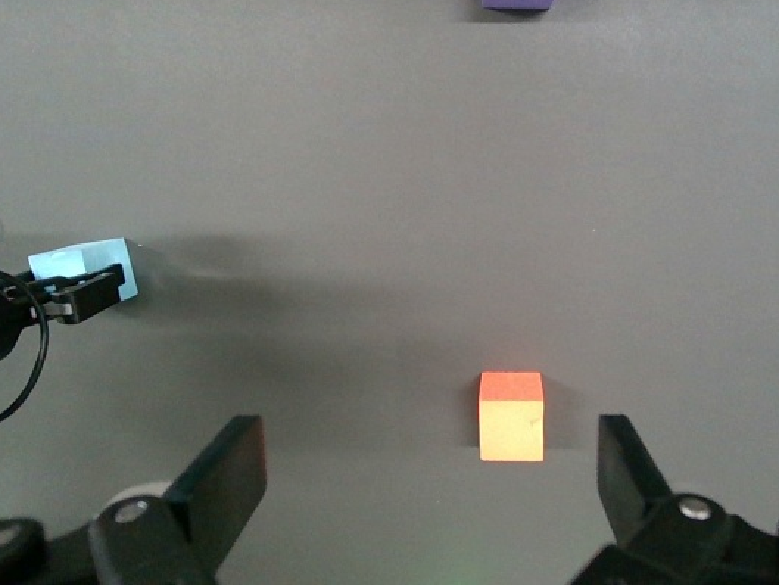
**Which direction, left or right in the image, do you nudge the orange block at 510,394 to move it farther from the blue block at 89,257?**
Right.

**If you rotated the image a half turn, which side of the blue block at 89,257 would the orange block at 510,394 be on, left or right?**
Left.

